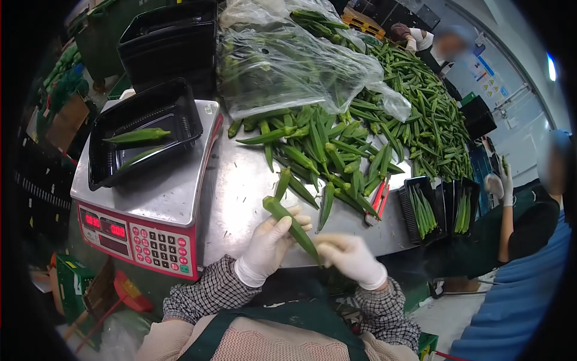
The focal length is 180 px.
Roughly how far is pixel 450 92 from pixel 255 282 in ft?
4.707

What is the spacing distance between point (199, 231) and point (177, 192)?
0.340 feet

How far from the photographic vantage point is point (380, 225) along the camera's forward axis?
42.1 centimetres

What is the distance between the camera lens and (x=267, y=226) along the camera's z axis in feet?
0.965

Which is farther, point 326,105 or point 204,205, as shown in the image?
point 326,105

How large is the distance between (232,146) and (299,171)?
15.9 centimetres

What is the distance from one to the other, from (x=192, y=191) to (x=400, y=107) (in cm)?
60.3

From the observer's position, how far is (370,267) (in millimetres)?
255

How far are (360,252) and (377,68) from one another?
0.503 m

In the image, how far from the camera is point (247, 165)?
0.375 meters

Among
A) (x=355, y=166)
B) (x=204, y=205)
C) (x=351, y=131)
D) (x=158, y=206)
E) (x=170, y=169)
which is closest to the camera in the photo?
(x=158, y=206)

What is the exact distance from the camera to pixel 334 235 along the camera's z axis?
11.39 inches

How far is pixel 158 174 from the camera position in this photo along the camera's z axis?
21.9cm

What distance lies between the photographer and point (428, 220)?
0.439 meters

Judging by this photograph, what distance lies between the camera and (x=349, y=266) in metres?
0.259

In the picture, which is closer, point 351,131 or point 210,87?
point 210,87

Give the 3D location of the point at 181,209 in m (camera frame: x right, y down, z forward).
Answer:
(-0.155, 0.037, 0.215)

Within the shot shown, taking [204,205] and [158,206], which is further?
[204,205]

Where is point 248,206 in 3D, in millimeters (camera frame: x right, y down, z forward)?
(-91, 47, 346)

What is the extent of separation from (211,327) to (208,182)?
0.870ft

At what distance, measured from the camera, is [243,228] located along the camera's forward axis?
1.091 feet

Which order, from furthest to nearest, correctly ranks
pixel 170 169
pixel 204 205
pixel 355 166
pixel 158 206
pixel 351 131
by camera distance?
pixel 351 131 → pixel 355 166 → pixel 204 205 → pixel 170 169 → pixel 158 206

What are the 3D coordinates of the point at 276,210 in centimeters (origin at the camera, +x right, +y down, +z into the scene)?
(-3.0, 4.6, 28.9)
